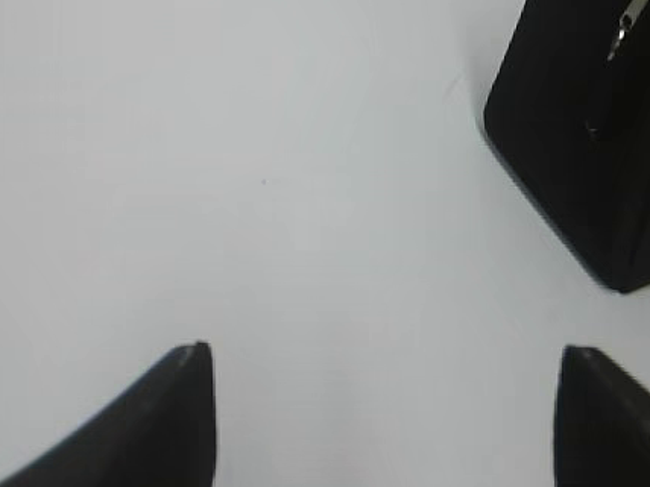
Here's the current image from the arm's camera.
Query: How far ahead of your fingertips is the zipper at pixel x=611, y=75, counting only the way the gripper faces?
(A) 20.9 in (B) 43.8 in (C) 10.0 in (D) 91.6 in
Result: (C) 10.0 in
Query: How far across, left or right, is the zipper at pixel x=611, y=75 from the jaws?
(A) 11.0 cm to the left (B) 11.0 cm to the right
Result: (B) 11.0 cm to the right
